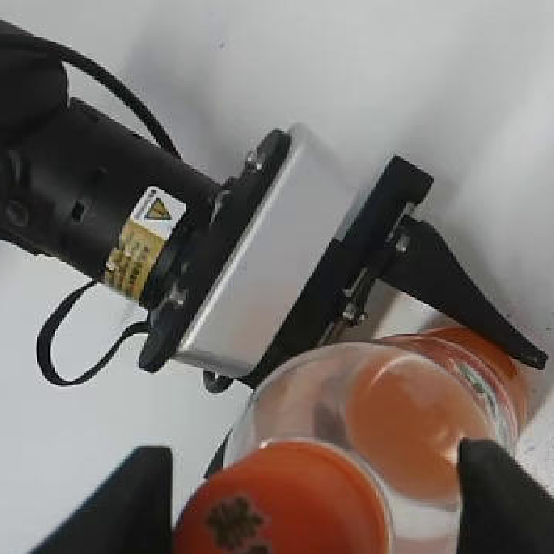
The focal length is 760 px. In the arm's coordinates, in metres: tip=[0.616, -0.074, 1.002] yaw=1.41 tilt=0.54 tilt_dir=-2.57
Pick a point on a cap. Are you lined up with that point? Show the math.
Cap: pixel (278, 550)
Going straight down, the gripper lands at: (317, 505)
Error right in the image ~ 0.000 m
Error up in the image ~ -0.002 m
Image right, in the arm's axes = (cos(yaw), sin(yaw)) = (cos(1.41), sin(1.41)) = (0.160, 0.987)
Image up, in the arm's axes = (-sin(yaw), cos(yaw)) = (-0.987, 0.160)
Move = error right * image right + error up * image up = 0.000 * (0.160, 0.987) + (-0.002) * (-0.987, 0.160) = (0.002, 0.000) m
Target = tip + move = (0.616, -0.074) + (0.002, 0.000) = (0.618, -0.074) m
Length of the move = sqrt(0.002**2 + 0.000**2) = 0.002 m
Lined up (within 0.02 m)? 0.002 < 0.02, so yes
